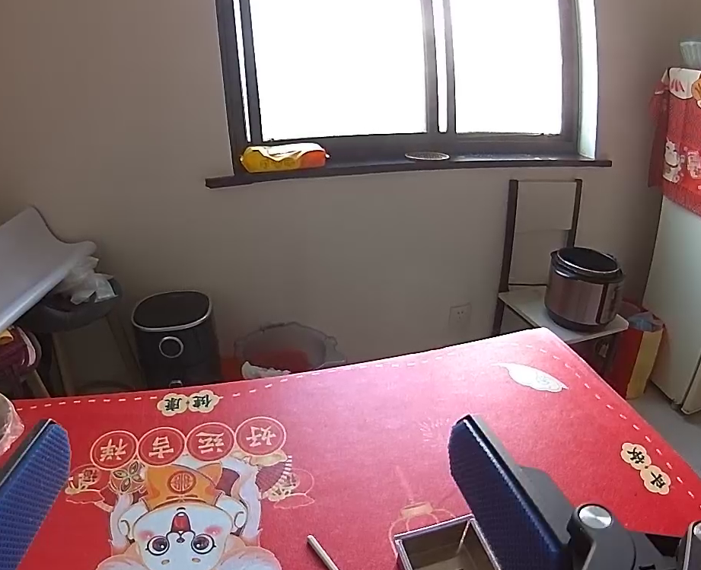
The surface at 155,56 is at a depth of 3.7 ft.
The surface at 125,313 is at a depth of 4.3 ft.
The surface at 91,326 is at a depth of 4.1 ft.
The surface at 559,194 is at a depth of 5.4 ft.
